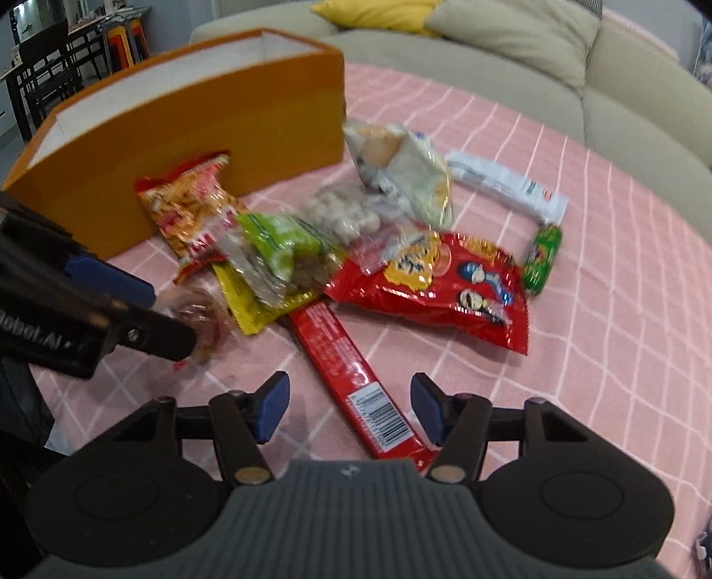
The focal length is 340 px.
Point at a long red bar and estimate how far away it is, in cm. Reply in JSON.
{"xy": [352, 374], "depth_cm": 17.2}
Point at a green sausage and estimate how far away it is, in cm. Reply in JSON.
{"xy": [543, 261], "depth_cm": 21.7}
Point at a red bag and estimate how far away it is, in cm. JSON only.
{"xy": [445, 285], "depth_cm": 19.1}
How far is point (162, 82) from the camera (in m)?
0.293
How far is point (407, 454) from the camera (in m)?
0.149
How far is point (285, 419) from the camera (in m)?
0.172
